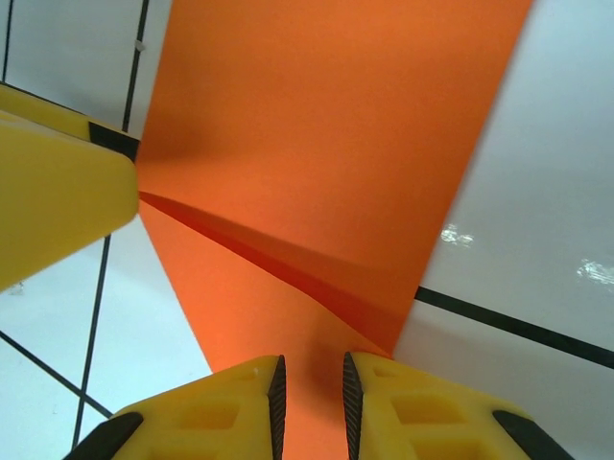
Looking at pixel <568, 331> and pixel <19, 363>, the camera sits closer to pixel <568, 331>.
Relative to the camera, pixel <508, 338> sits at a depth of 0.097 metres.
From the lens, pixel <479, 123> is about 0.097 metres away.
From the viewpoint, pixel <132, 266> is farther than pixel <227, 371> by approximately 0.079 metres.
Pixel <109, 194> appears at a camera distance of 0.082 metres.
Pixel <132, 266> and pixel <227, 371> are 0.098 metres apart.
